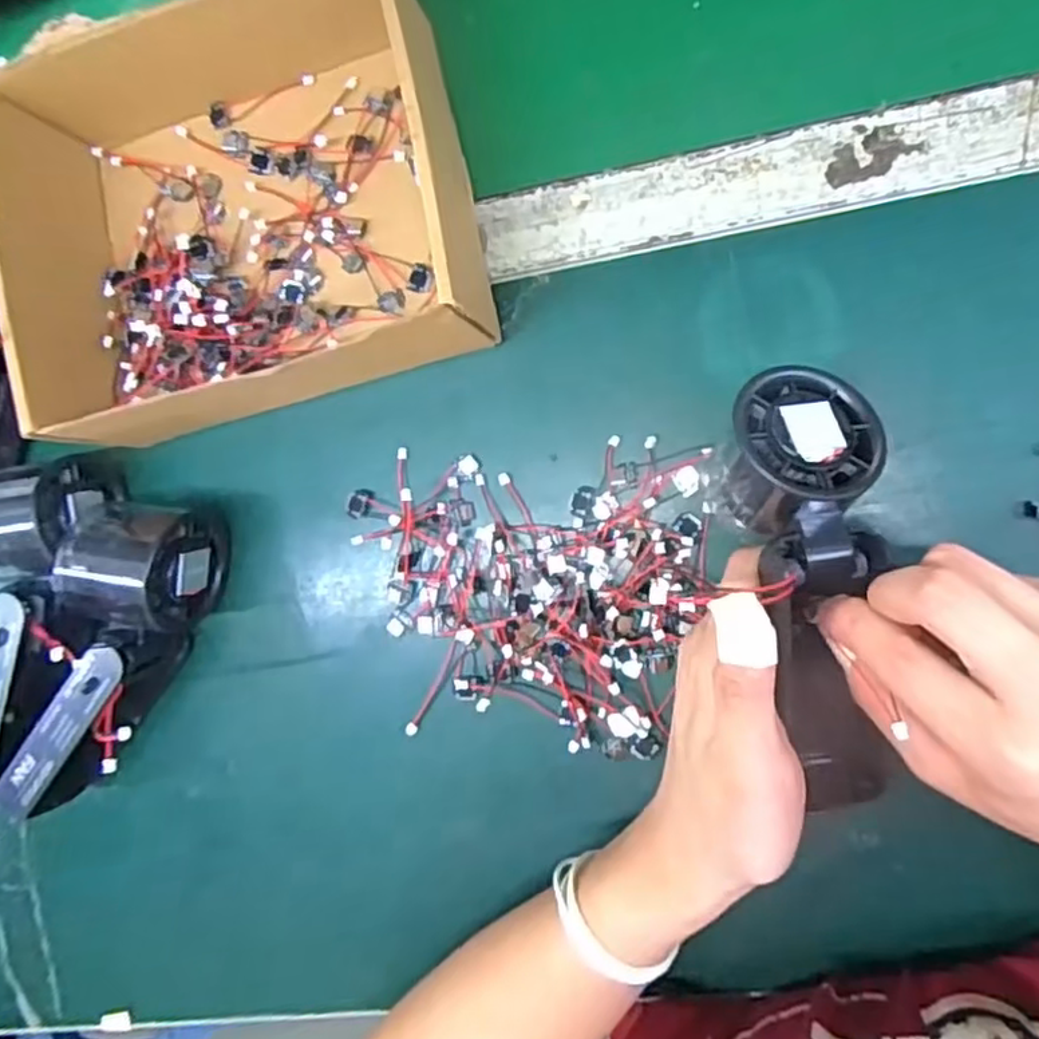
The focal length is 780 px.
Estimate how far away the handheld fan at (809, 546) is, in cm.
29.1
